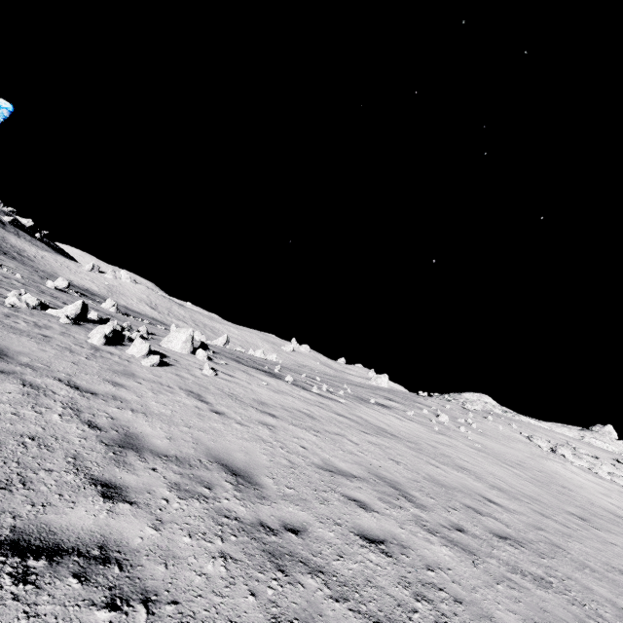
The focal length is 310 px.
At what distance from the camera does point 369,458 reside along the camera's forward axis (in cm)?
864

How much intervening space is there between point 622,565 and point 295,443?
30.9 feet

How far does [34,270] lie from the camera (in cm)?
4397

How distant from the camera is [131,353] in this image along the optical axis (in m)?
10.4

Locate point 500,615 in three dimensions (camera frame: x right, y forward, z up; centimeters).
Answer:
(247, 406, -397)

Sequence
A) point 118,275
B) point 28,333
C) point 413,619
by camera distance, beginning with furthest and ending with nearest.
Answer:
point 118,275 → point 28,333 → point 413,619

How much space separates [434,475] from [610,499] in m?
15.0

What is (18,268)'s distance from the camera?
34.3 meters

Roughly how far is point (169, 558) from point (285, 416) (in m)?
6.83

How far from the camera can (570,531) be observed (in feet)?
30.9

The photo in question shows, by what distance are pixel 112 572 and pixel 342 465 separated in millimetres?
5470

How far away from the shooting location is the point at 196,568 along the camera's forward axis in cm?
298

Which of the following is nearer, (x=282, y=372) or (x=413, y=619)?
(x=413, y=619)

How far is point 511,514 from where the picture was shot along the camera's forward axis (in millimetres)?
8750

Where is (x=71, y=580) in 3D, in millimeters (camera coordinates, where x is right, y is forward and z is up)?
(-1872, 2430, -2099)

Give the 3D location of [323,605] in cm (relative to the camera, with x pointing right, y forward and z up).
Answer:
(12, 312, -295)

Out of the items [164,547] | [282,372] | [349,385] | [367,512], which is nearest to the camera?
[164,547]

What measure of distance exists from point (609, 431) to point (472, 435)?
128ft

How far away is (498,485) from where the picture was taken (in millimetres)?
11484

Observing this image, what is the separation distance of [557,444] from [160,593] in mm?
31949

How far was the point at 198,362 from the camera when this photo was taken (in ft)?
42.9

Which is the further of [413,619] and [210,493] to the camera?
[210,493]

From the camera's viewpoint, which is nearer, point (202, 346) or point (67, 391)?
point (67, 391)
